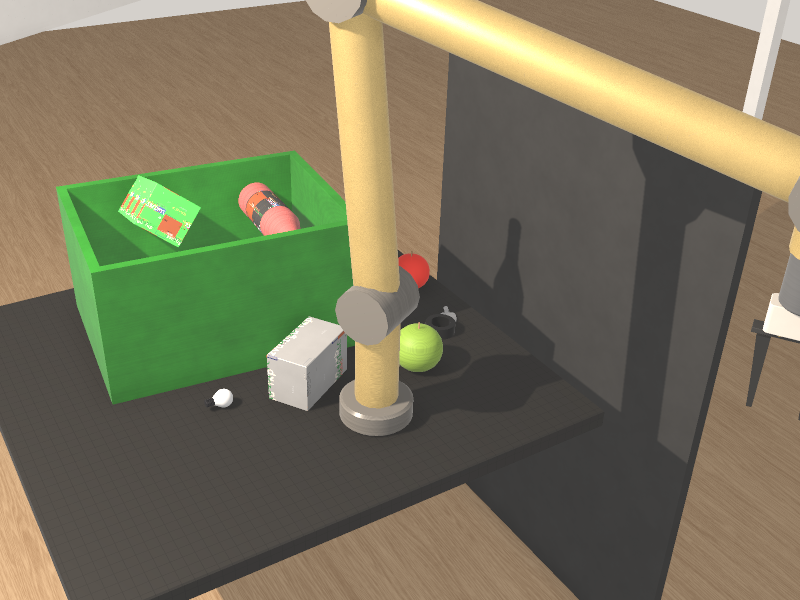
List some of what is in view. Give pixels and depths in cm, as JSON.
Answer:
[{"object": "bottle", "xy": [267, 210], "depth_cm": 150.7}]

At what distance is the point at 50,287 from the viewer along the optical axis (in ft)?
9.787

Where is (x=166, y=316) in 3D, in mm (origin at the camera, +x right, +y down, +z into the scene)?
(-332, 23, 1332)

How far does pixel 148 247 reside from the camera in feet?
5.194

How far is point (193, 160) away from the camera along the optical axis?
12.756 feet

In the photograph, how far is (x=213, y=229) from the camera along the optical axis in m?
1.621

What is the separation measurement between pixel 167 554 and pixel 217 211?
0.669 m

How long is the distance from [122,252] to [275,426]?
45.3 cm

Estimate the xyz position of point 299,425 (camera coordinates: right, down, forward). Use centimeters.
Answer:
(-14.3, 17.9, 133.4)

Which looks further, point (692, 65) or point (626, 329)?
point (692, 65)

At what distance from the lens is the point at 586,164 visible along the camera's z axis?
159.5cm

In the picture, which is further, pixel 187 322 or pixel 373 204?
pixel 187 322

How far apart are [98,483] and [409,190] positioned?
2.596 m

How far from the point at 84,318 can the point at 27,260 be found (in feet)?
5.882

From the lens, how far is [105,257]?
1.557 metres

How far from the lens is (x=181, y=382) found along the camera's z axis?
1.397 metres

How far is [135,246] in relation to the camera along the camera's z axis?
1572 mm

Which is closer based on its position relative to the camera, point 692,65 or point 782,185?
point 782,185
